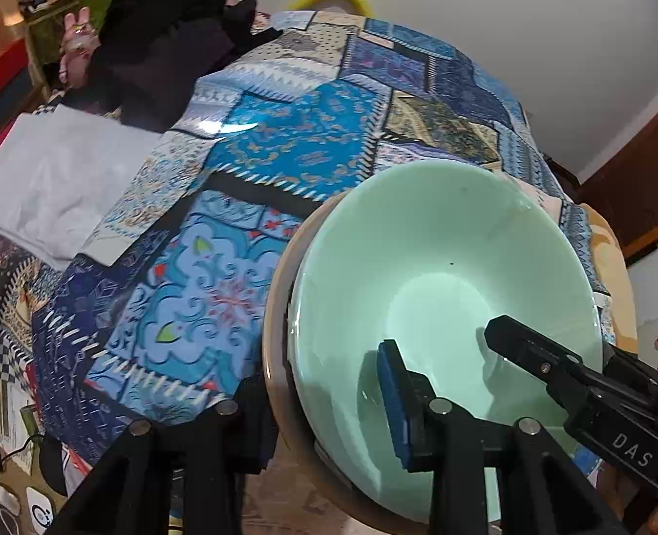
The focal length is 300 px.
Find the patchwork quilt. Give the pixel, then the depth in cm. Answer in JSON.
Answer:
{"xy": [247, 164], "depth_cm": 27.9}

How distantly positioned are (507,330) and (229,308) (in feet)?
0.57

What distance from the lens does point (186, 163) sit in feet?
1.15

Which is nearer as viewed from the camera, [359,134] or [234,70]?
[359,134]

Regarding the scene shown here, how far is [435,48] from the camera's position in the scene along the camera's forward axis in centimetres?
58.0

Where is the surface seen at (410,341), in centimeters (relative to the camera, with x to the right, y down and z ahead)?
(3.8, 3.5, 13.5)

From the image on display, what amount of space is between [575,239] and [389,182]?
0.47 m

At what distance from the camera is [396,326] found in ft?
0.44

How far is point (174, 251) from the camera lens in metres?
0.21

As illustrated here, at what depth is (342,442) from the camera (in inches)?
3.28

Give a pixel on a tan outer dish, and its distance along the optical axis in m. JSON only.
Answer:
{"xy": [276, 330], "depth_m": 0.094}

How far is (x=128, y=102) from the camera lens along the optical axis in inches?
13.88

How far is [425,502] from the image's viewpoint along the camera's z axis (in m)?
0.07

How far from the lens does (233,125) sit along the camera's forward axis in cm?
40.3

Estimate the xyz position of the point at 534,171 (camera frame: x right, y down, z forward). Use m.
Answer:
(0.414, -0.198, 0.481)

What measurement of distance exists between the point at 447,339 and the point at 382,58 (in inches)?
25.59

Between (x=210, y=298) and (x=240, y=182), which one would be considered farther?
(x=240, y=182)

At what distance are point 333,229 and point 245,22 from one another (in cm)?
71.2

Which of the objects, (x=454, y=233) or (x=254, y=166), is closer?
(x=454, y=233)
